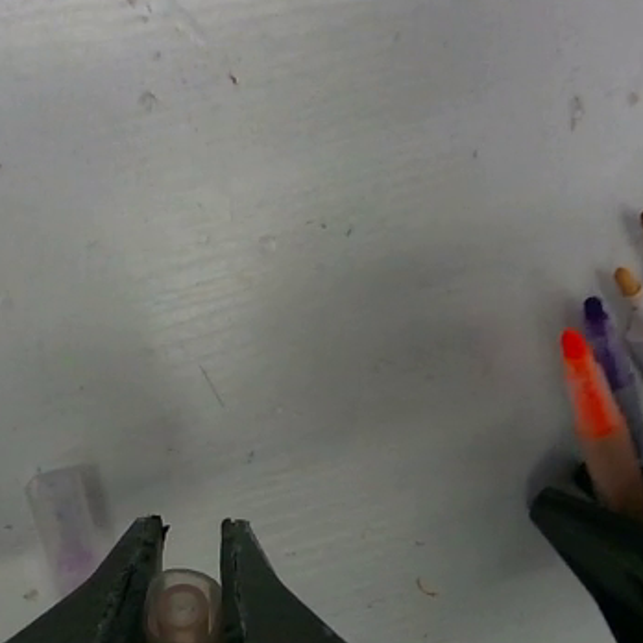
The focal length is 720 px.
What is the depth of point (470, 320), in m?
0.18
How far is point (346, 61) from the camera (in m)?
0.15
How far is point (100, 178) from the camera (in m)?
0.14
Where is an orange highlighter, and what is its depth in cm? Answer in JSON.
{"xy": [610, 457], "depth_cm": 17.4}
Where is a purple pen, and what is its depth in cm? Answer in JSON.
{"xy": [606, 335], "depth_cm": 18.5}
